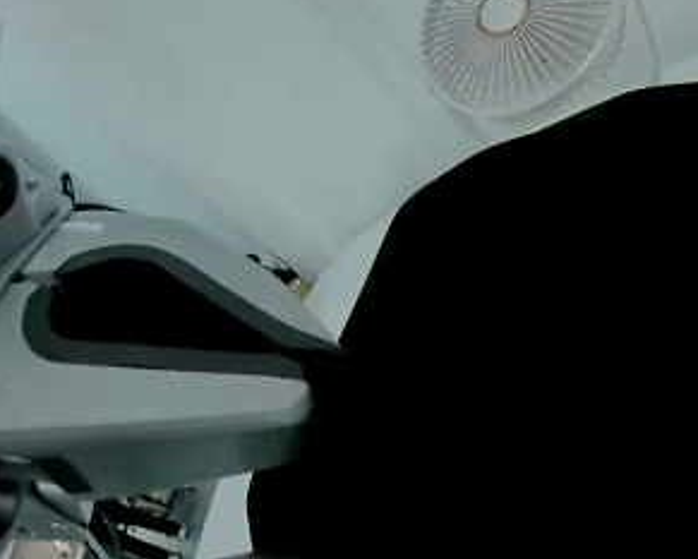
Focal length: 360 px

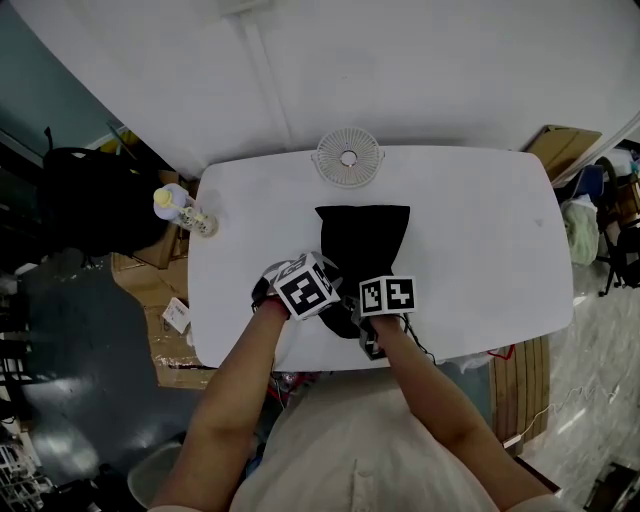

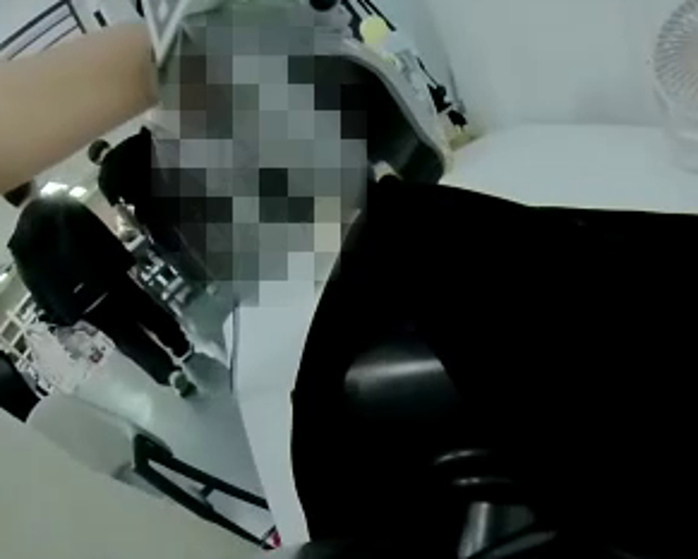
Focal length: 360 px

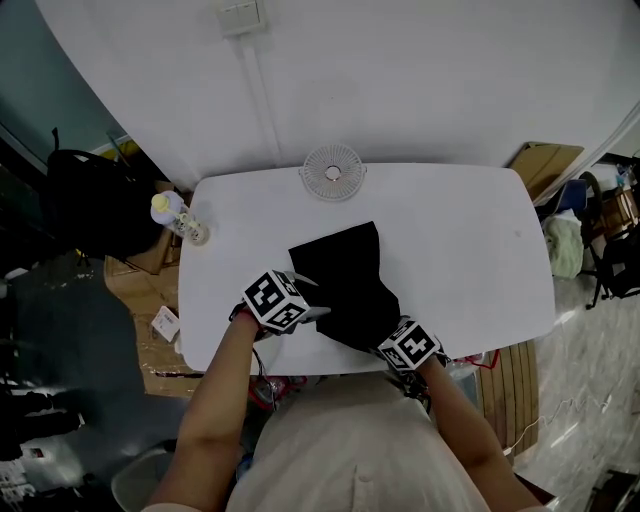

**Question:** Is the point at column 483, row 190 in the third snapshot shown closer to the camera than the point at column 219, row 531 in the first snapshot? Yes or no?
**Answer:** No

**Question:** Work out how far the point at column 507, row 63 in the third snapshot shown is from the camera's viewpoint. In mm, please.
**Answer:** ~576 mm

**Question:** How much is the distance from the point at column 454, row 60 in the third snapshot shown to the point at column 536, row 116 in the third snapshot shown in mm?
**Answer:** ~193 mm

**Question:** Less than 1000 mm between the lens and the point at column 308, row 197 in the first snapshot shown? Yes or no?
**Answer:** Yes

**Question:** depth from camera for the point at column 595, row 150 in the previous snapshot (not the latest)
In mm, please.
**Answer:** ~394 mm

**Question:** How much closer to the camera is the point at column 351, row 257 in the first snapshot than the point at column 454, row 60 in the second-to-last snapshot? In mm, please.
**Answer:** 112 mm

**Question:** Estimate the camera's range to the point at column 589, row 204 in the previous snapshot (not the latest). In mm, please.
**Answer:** ~299 mm

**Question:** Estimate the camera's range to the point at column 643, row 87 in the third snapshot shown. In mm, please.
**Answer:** ~395 mm

